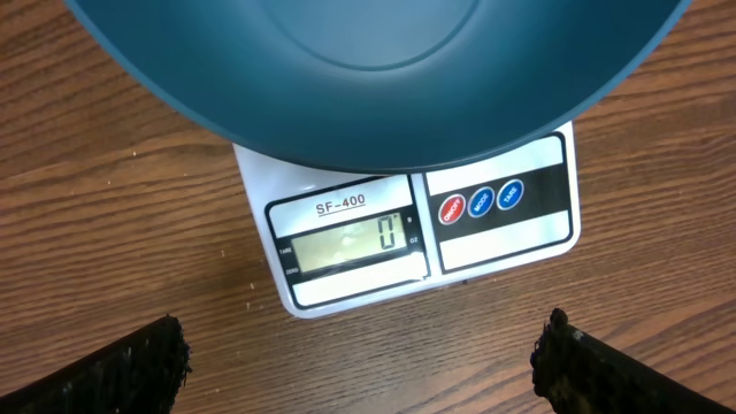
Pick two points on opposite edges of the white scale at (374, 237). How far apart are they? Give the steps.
True span ≈ 15.4 cm
Edges: (259, 232), (579, 210)
Span in the image = sqrt((579 - 259)^2 + (232 - 210)^2) = 321 px
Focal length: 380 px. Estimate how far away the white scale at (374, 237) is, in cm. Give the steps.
Distance = focal length * true span / span in the image = 380 * 15.4 / 321 = 18.2 cm
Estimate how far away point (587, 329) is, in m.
0.208
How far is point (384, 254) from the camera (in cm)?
18.0
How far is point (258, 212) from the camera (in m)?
0.169
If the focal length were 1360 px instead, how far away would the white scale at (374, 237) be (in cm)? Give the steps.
Distance = focal length * true span / span in the image = 1360 * 15.4 / 321 = 65.2 cm
